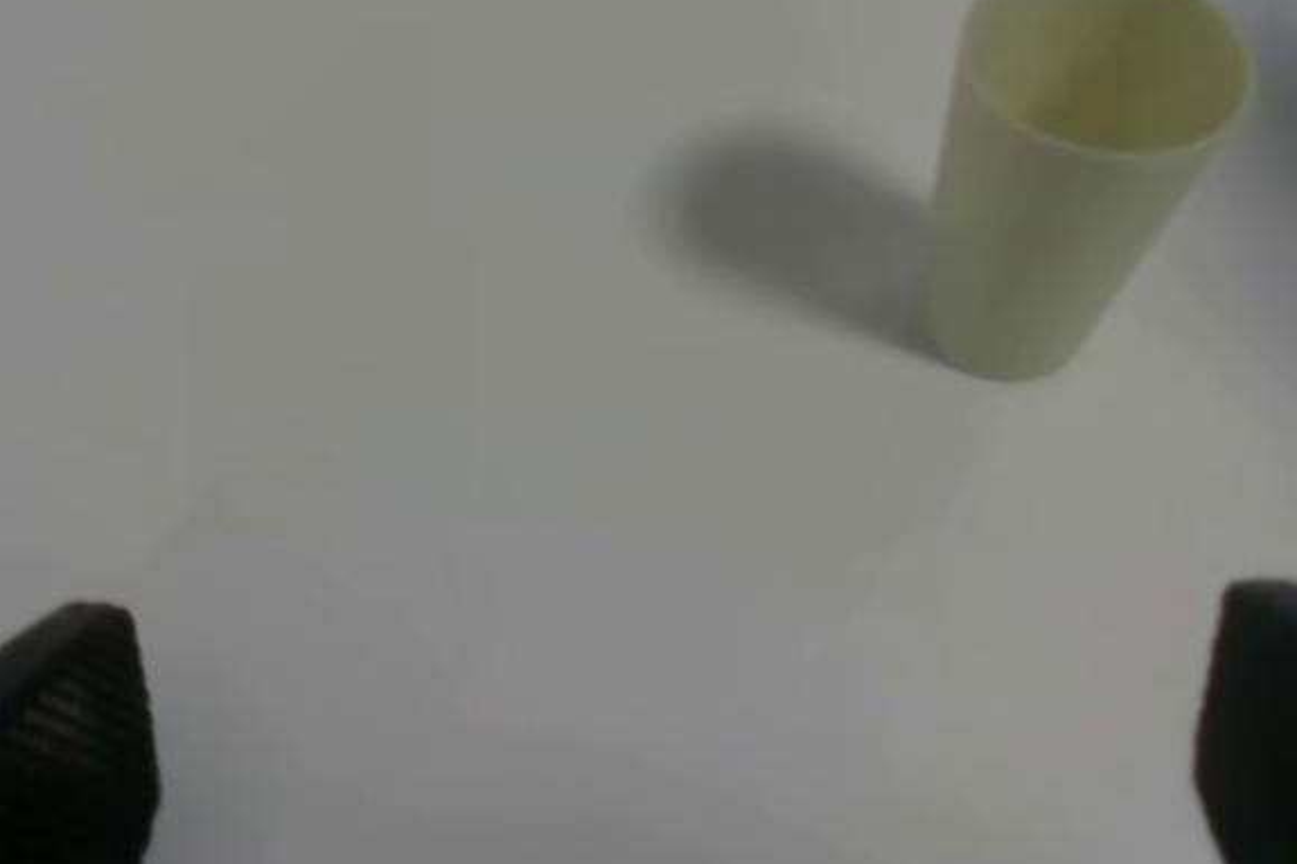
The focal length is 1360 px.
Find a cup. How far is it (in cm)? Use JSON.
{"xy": [1074, 161], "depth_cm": 30.0}
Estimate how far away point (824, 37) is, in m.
0.463
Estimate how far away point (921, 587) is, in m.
0.353
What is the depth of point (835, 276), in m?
0.409
